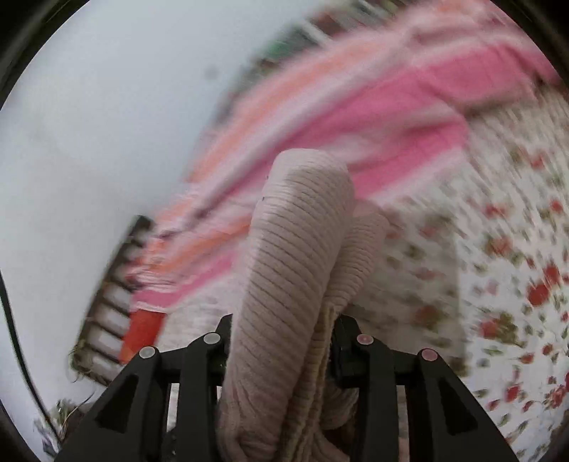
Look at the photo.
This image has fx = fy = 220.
(1) Camera-wise, the spot at pixel (418, 220) or the spot at pixel (133, 203), which is closer?
Solution: the spot at pixel (418, 220)
(2) Please verify whether the lens is less than 60 inches from the spot at pixel (175, 287). Yes or no?
Solution: yes
(3) Tell me how far into the scene the folded pale pink ribbed sweater at (295, 249) sits, measured from the camera.
Solution: around 3.1 inches
(4) I want the one farther from the camera, the orange-red cloth at (142, 331) or the spot at pixel (103, 193).
Solution: the spot at pixel (103, 193)
